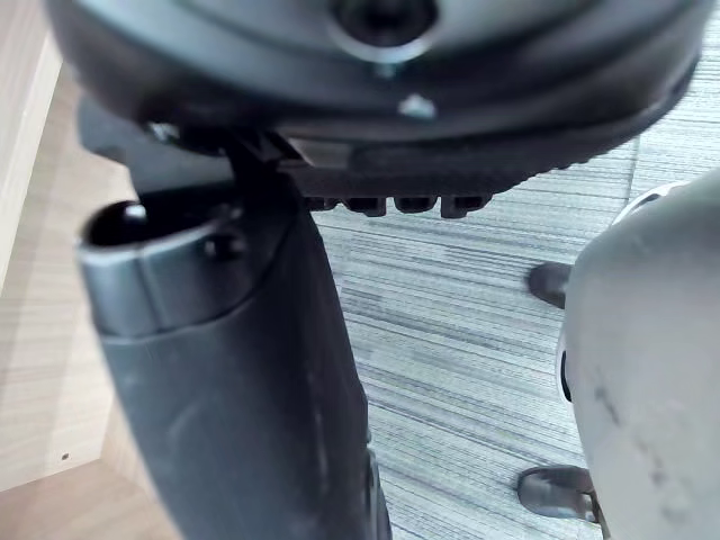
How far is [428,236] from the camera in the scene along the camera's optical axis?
2.099 ft

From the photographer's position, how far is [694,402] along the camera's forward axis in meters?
0.111

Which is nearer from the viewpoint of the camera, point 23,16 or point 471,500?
point 23,16

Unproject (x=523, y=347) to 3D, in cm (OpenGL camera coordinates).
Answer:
(25.6, -11.7, -55.6)

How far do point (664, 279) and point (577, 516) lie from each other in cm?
53.7

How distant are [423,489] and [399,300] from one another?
0.335m

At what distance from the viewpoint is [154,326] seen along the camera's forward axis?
4.6 cm

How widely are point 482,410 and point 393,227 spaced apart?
36.4 centimetres

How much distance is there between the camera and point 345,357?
0.077 metres

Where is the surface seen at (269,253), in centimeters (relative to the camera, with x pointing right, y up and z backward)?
(-1.6, 0.3, -5.4)

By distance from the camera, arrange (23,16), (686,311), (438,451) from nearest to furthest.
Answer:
(686,311) → (23,16) → (438,451)

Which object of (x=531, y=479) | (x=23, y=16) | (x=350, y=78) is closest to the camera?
(x=350, y=78)

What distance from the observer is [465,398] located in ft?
1.923

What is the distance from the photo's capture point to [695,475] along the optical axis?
11.1 centimetres

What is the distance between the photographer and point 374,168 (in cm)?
6.9

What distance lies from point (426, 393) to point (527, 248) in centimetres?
30.7

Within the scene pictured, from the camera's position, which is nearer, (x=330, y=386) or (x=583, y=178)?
(x=330, y=386)

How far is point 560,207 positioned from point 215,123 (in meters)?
0.609

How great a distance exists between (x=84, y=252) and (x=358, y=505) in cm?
7.1

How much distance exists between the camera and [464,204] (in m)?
0.113

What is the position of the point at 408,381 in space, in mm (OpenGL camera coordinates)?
(78, -198, -630)

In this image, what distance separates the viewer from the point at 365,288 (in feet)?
2.247
